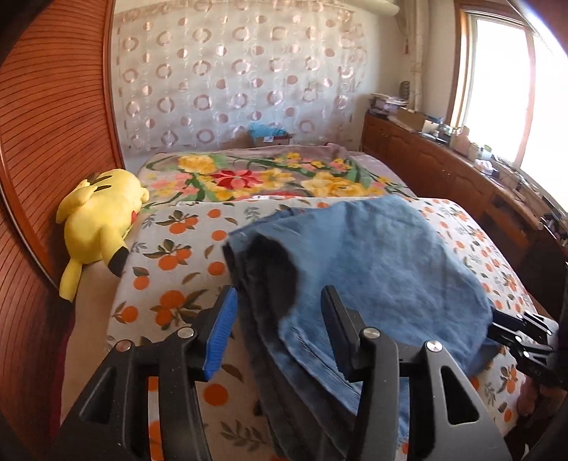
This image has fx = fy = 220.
Of the spot at x=306, y=105 and the spot at x=155, y=268, the one farther from the camera is the spot at x=306, y=105.
Of the spot at x=456, y=212 and the spot at x=449, y=190, the one farther from the camera is the spot at x=449, y=190.
Of the spot at x=429, y=332 and the spot at x=385, y=94, the one farther from the camera is the spot at x=385, y=94.
The estimated distance from the spot at x=306, y=105 to the spot at x=449, y=190 is 135 centimeters.
In the real scene, the spot at x=155, y=268 and the spot at x=385, y=94 are separated by 225 centimeters, point to point.
From the look of it, the spot at x=384, y=107 is 166 centimeters from the camera.
The straight-line distance between the spot at x=384, y=107 and the spot at x=456, y=212 is 177 centimeters.
